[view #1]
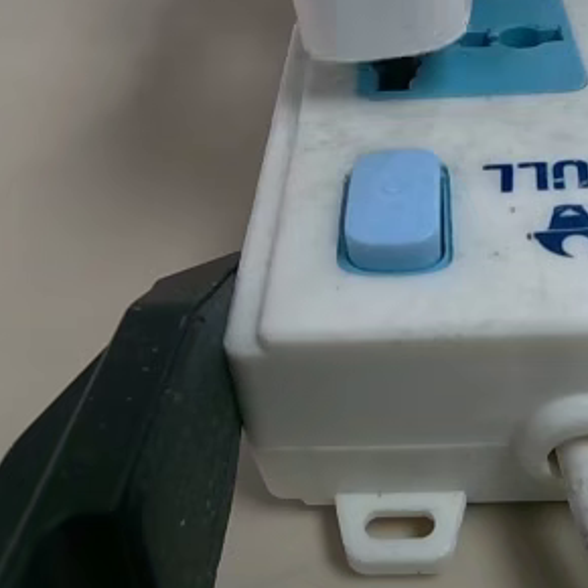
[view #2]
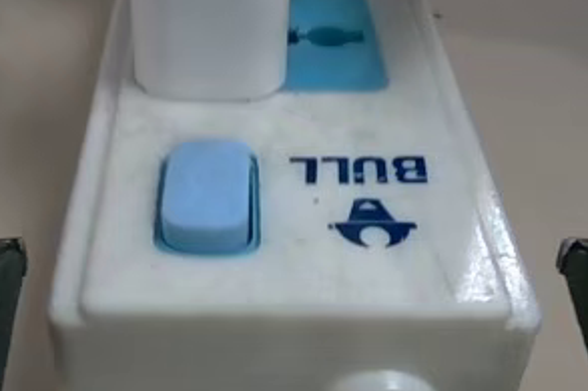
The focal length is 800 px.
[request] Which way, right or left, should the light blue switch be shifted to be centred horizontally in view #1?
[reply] left
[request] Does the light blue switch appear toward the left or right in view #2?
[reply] left
